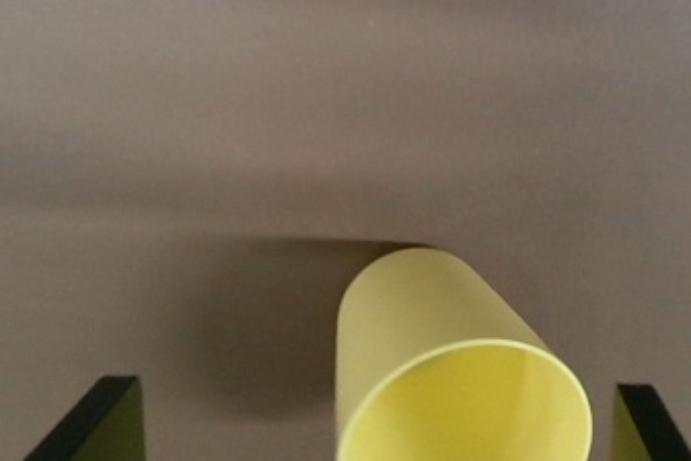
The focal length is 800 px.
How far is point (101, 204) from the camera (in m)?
0.266
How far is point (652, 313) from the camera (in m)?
0.330
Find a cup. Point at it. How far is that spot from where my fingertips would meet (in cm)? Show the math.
Where the fingertips would meet: pixel (380, 427), depth ≈ 16.4 cm
Cup: pixel (502, 445), depth ≈ 27.2 cm
Forward = object depth − fingertip depth = 27.2 − 16.4 = 10.8 cm
Right of the fingertips ≈ 3.5 cm
Down from the fingertips ≈ 4.7 cm
Straight-line distance = √(forward² + right² + down²) = √(10.8² + 3.5² + 4.7²) = 12.3 cm
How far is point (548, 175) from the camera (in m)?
0.300
